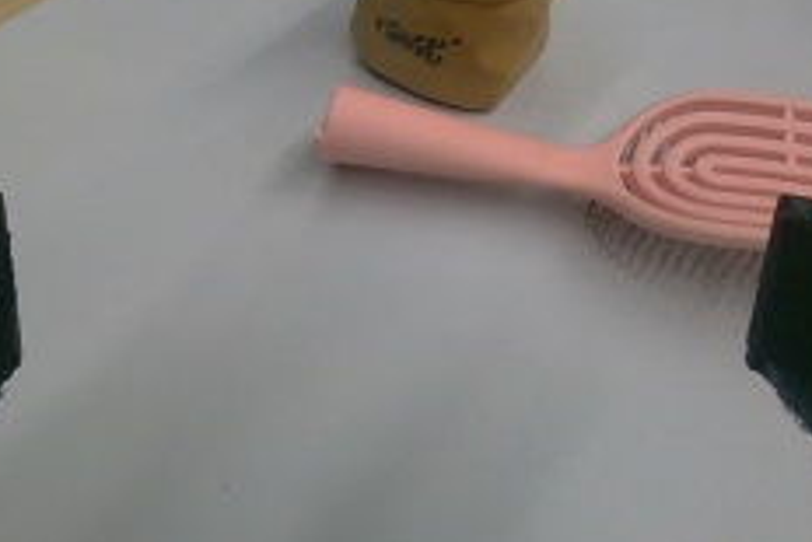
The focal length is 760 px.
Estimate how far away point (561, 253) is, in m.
0.278
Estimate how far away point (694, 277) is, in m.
0.268
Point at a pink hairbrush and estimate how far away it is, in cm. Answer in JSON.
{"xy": [694, 169], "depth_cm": 25.9}
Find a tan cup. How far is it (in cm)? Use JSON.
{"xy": [453, 22], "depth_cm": 29.2}
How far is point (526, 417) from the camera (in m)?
0.237
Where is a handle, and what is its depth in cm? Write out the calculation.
Location: (390, 134)
Edges: (322, 122), (592, 160)
Size in the image = √((592 - 322)² + (160 - 122)²) = 273 px
Actual size ≈ 9.8 cm
Depth = focal length · actual size / size in the image = 760 · 9.8 / 273 = 27.3 cm
